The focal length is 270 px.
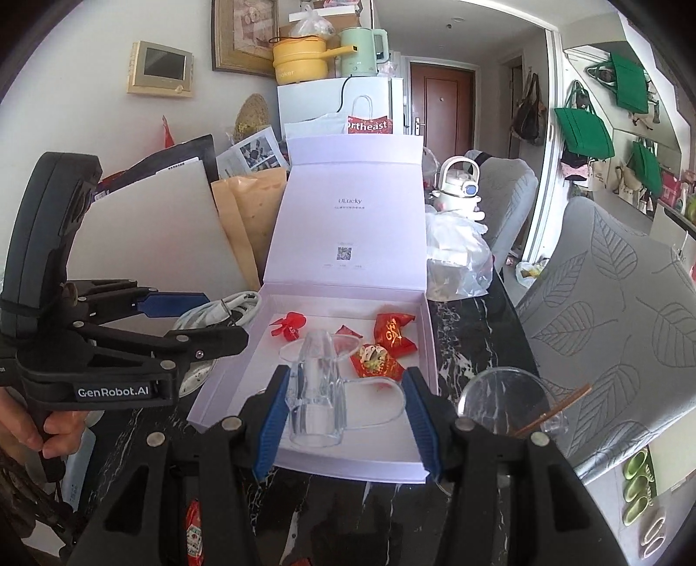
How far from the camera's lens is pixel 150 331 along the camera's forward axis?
259 millimetres

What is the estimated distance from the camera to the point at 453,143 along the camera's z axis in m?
3.192

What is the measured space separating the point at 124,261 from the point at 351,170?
1.214 ft

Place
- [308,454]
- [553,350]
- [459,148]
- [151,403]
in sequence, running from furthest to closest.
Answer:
1. [459,148]
2. [553,350]
3. [308,454]
4. [151,403]

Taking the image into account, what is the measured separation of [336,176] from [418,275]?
0.691 feet

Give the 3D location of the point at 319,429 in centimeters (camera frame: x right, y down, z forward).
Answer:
(-1.0, 4.9, 9.4)

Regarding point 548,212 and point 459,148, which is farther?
point 459,148

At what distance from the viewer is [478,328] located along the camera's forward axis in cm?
35.6

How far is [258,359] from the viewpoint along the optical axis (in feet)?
1.066

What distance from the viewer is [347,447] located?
0.235m

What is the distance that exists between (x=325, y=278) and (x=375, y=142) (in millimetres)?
233

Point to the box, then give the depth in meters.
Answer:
(304, 468), 0.211 meters

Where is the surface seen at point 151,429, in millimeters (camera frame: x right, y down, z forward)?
(-239, 157, 236)

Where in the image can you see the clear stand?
(315,392)

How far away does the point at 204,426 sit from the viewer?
0.194m

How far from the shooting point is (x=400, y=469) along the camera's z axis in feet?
0.587

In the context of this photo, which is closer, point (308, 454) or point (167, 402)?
point (167, 402)

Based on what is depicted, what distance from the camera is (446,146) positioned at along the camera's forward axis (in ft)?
10.663

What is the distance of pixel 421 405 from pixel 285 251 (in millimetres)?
326
